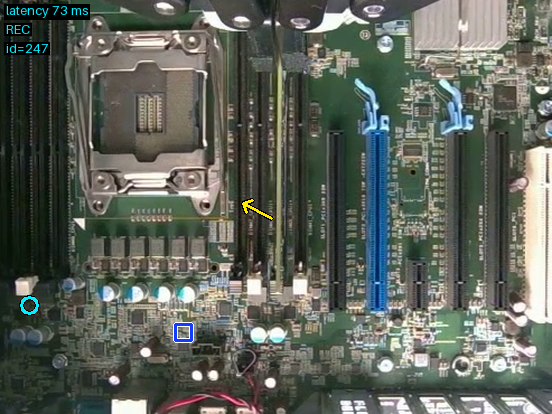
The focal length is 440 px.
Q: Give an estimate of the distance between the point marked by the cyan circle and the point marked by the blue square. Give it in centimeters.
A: ~8.4cm
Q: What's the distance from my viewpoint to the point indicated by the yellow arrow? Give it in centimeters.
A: Roughly 23.0cm from the viewpoint.
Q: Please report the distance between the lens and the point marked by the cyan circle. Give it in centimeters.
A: I'd say 24.0cm.
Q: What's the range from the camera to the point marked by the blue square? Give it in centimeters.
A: That's 23.4cm.
